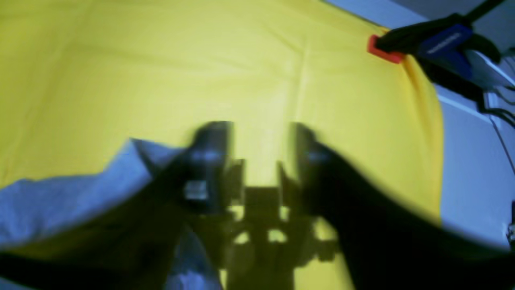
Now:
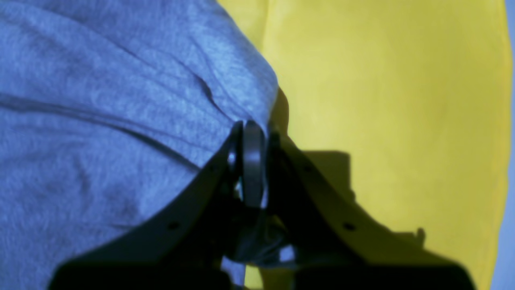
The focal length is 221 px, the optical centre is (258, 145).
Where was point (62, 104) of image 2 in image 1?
out of view
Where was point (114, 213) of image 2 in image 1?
out of view
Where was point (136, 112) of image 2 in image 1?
out of view
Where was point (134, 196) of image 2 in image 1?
out of view
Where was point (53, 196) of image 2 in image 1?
out of view
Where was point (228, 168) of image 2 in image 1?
on the gripper
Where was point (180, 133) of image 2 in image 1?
out of view
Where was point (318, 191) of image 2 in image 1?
on the gripper
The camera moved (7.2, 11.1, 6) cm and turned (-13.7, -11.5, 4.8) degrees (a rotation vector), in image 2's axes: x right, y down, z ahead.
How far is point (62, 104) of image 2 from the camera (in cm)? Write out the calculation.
In image 1: out of view, so can't triangulate
Estimated depth ≈ 13.6 cm
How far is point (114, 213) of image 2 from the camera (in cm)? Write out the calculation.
In image 1: out of view, so can't triangulate
Estimated depth ≈ 13.4 cm
